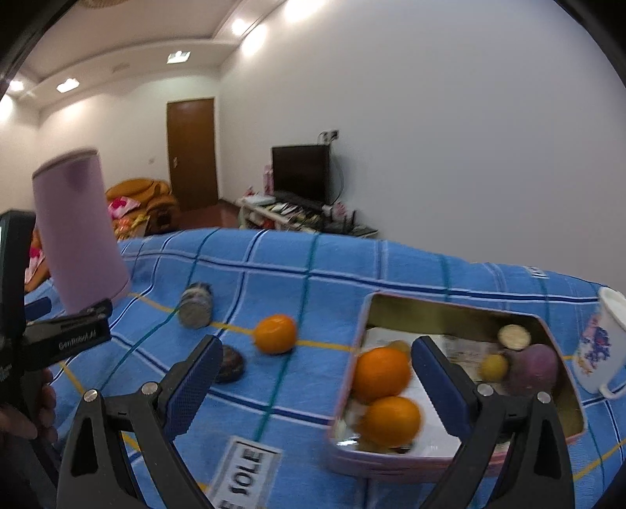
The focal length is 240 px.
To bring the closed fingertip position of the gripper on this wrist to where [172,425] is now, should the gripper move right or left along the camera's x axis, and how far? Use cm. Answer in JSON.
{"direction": "left", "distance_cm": 4.8}

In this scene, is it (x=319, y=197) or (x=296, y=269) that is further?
(x=319, y=197)

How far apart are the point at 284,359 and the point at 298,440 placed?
82mm

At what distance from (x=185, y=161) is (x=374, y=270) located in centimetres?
442.1

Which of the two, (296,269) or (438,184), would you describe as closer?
(296,269)

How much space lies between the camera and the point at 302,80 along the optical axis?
1.634 m

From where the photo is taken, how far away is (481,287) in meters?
0.230

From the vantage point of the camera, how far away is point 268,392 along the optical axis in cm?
17.5

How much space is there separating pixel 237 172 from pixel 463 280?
11.894 ft

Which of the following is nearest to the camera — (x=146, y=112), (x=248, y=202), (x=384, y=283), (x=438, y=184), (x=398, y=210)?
(x=384, y=283)

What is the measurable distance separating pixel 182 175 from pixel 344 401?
14.801 feet

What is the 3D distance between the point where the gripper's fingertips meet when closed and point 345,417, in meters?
0.080

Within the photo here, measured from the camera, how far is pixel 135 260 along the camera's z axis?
1.105 ft

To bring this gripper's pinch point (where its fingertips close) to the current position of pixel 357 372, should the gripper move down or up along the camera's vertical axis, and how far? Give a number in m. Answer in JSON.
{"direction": "down", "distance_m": 0.033}

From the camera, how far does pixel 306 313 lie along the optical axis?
25.6 cm

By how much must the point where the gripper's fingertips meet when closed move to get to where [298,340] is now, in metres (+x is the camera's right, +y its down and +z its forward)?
(-0.018, 0.032, 0.102)

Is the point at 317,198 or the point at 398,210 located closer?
the point at 398,210

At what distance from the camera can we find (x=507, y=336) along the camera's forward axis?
0.563 feet

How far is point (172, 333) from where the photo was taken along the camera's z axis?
227mm

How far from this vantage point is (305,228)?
151.2cm

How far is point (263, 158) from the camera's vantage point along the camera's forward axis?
251.7 centimetres

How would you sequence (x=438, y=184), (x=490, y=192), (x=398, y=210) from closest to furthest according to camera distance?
(x=490, y=192), (x=438, y=184), (x=398, y=210)

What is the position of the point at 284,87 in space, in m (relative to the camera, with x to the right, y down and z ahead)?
(-0.305, -1.794, 1.844)

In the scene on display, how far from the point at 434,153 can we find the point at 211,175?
3973 mm

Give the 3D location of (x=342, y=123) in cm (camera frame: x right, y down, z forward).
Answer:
(19.3, -105.3, 149.2)

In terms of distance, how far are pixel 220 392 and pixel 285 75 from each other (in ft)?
8.459

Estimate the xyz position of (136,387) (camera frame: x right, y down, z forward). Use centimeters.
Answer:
(-16.3, 10.6, 15.4)
